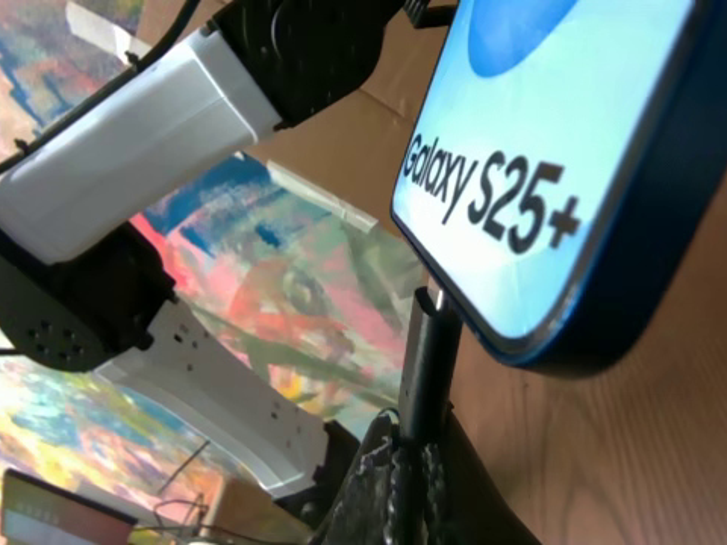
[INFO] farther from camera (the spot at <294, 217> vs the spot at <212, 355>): spot at <294, 217>
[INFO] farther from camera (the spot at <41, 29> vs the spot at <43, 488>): spot at <43, 488>
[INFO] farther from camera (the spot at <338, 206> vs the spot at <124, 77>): spot at <338, 206>
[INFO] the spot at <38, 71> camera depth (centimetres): 88.1
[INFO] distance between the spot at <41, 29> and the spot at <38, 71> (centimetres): 7.5
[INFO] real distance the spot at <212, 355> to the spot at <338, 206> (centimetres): 57.3
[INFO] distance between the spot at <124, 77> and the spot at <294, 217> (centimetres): 71.7
